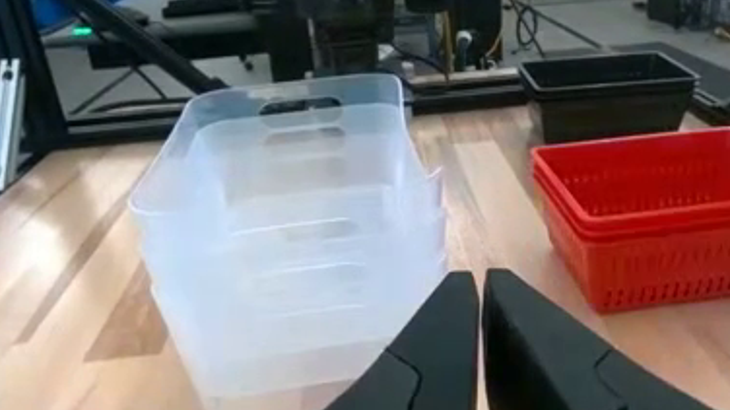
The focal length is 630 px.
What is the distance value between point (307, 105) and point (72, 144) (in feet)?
1.361

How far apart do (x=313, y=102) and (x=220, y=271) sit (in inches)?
7.02

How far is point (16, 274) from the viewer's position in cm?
47.3

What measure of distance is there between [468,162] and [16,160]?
17.68 inches

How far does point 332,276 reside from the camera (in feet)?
0.908

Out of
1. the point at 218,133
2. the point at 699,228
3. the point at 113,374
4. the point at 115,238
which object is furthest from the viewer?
the point at 115,238

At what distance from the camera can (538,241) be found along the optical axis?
1.453 feet

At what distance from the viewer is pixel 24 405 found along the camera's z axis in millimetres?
350

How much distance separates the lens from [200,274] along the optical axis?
270 mm

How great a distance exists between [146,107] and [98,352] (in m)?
0.444

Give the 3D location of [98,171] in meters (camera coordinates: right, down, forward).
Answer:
(-0.260, -0.033, 0.636)

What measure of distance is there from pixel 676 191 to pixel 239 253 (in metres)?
0.319

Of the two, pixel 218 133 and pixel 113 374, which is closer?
pixel 113 374

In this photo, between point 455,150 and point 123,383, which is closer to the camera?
point 123,383

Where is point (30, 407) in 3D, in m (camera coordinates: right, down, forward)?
(-0.177, 0.107, 0.348)

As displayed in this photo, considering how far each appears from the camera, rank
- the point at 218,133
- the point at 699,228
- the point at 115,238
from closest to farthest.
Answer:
the point at 699,228, the point at 218,133, the point at 115,238

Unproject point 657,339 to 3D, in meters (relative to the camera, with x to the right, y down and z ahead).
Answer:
(0.163, 0.075, 0.341)

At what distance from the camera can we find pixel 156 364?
14.50 inches

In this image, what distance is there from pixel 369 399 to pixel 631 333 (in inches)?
12.86

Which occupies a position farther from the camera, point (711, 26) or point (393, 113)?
point (711, 26)

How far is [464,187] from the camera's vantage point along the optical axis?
529 millimetres

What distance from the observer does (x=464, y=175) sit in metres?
0.548

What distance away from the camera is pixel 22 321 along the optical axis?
42.1cm
